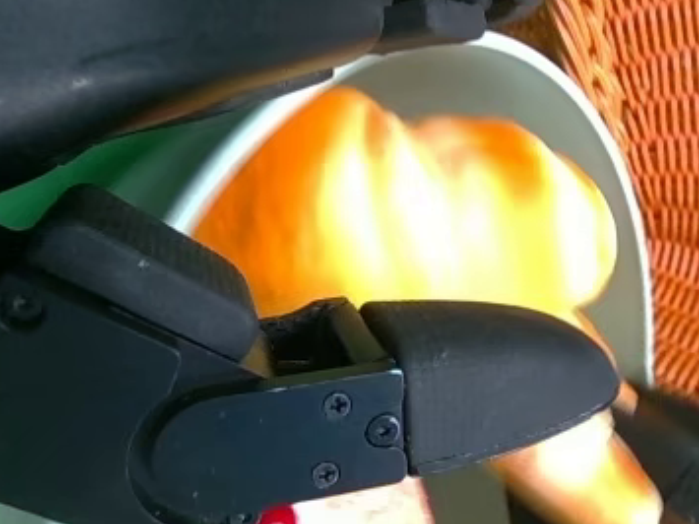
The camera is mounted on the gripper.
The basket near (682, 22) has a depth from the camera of 35.6 centimeters.
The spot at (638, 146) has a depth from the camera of 39.4 centimeters.
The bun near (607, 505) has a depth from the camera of 20.8 centimeters.
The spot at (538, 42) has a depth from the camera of 23.2 centimeters.
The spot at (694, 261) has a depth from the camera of 40.2 centimeters.
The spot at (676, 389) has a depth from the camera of 36.1 centimeters.
